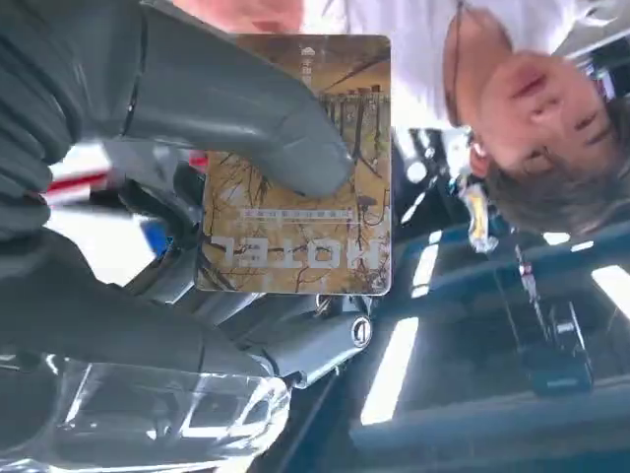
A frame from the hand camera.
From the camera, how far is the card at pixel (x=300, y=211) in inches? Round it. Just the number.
5
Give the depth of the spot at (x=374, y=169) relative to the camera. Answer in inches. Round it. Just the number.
5
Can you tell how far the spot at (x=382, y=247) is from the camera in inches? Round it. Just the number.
5
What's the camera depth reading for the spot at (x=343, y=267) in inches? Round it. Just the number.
5
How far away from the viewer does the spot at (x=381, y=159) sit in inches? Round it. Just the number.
5
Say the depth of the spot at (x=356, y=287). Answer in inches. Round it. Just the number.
5
